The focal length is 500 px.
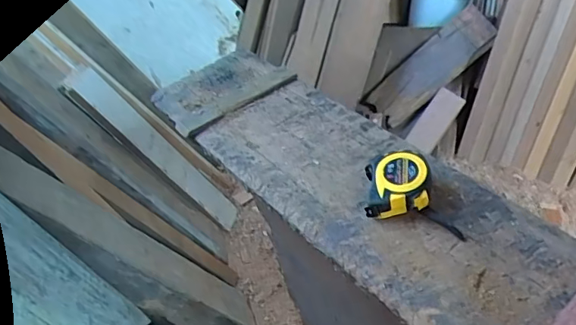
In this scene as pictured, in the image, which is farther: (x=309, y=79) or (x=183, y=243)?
(x=309, y=79)

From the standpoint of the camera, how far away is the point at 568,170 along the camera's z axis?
4.123 ft

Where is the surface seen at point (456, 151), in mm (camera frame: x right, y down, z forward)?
(469, -31, 1377)

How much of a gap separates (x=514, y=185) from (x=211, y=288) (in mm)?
834

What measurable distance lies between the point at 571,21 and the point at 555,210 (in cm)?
45.1

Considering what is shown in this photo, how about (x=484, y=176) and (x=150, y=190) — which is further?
(x=484, y=176)

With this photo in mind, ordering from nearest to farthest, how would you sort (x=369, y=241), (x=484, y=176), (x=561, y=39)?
(x=369, y=241), (x=561, y=39), (x=484, y=176)

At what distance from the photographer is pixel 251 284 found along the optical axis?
1086mm

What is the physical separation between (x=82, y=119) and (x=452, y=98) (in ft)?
2.98

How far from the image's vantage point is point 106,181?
2.983 feet

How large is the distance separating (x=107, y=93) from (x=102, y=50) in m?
0.14

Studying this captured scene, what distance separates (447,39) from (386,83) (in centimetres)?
19.7

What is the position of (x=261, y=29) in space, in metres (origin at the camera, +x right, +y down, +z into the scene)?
(-0.086, -0.435, 1.631)

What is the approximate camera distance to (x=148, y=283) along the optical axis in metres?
0.82

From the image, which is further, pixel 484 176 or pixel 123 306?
pixel 484 176

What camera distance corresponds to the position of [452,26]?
51.40 inches

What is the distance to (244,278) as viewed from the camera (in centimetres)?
109.2

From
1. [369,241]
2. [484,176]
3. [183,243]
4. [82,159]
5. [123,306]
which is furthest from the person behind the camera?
[484,176]

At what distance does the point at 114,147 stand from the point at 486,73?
94.7 cm

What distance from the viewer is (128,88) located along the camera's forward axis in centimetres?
111.0

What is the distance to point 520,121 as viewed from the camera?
128.8 centimetres

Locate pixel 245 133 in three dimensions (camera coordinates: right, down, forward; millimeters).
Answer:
(-55, -38, 650)

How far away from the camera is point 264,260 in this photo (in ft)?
3.77
